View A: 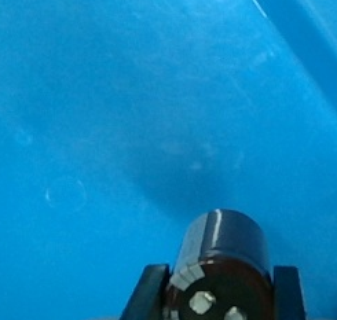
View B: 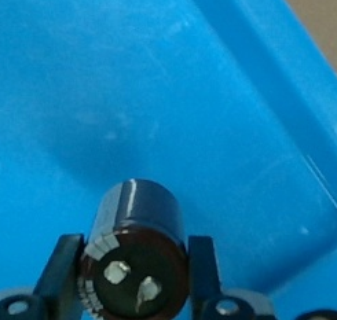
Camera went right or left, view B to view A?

left

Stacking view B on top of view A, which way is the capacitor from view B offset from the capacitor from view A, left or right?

left

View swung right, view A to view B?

yes

